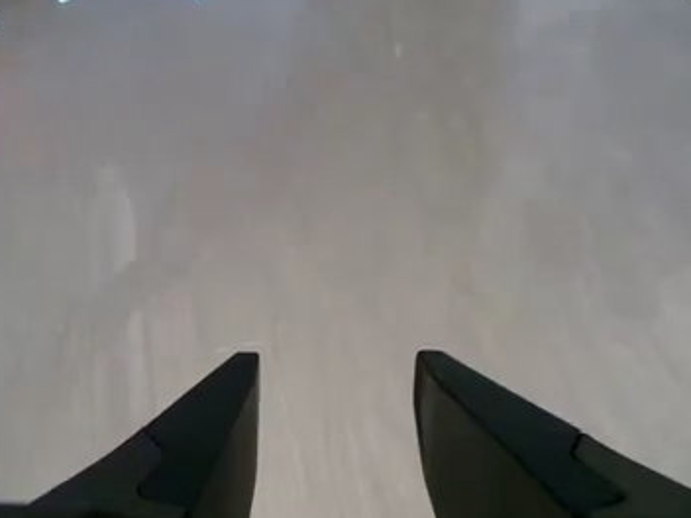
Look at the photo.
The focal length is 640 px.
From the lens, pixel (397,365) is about 8.1 inches away.
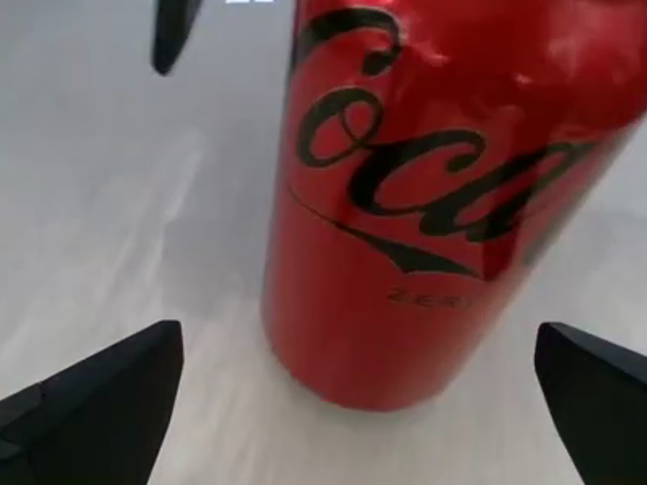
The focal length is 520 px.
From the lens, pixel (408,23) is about 3.0 inches away.
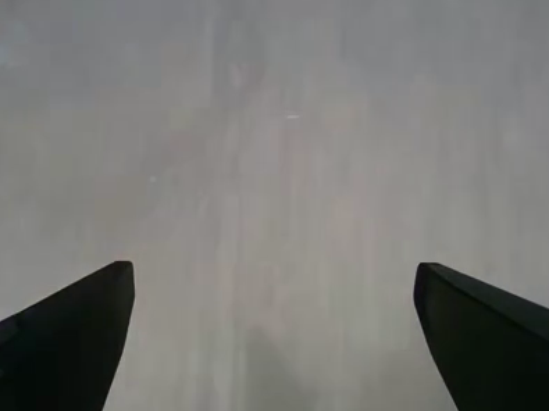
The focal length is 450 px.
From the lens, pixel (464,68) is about 6.7 inches away.
